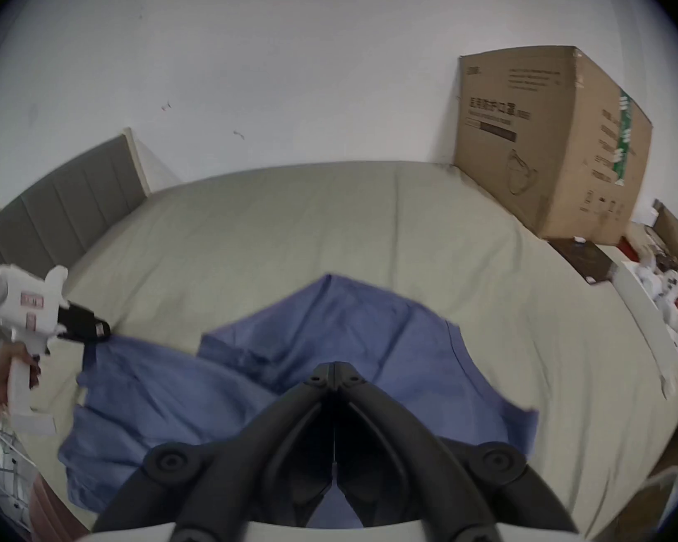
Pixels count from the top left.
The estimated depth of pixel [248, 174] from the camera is 0.853 meters.
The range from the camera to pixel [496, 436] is 0.168 meters.
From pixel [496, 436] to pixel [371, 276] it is 0.281 meters.
